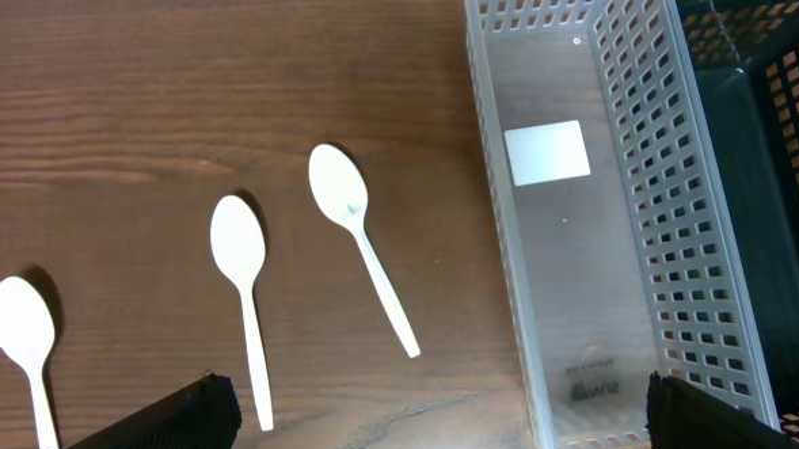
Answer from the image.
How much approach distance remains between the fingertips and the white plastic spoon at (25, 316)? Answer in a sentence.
The fingertips would come level with the white plastic spoon at (25, 316) after a forward move of 0.182 metres.

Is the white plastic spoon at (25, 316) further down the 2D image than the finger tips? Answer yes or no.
No.

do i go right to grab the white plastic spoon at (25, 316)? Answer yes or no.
no

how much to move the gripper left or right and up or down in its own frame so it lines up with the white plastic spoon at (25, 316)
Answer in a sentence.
It's 0.291 metres left and 0.109 metres down in the gripper's frame.

